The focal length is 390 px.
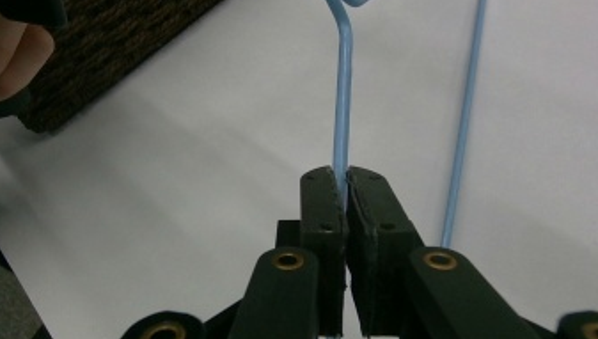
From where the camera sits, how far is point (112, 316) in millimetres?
190

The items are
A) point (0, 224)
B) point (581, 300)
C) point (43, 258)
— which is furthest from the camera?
point (0, 224)

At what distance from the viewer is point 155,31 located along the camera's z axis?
10.80 inches

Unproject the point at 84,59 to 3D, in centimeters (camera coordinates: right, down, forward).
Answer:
(-14.0, -7.2, 25.4)

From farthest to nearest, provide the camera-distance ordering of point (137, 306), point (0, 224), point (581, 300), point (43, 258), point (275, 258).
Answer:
point (0, 224), point (43, 258), point (137, 306), point (581, 300), point (275, 258)

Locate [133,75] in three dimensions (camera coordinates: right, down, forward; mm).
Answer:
(-120, -68, 283)

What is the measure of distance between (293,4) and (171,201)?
0.549 feet

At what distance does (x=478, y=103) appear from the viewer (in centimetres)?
20.5

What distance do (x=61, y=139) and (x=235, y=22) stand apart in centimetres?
14.7

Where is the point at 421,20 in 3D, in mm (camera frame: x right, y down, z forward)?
(79, -96, 246)

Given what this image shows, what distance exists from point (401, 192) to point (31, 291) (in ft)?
0.668

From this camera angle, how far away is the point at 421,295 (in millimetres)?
62

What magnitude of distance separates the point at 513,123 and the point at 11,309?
114.5 cm

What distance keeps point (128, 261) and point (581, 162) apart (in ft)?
0.752

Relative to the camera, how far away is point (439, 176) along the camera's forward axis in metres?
0.189

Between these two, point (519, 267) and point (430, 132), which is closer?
point (519, 267)

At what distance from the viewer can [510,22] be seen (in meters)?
0.229

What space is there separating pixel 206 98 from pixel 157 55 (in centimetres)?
6.8

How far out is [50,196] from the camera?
9.49 inches

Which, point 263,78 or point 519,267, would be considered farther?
point 263,78

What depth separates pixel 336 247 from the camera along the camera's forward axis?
7.5 centimetres

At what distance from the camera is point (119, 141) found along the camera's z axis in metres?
0.252
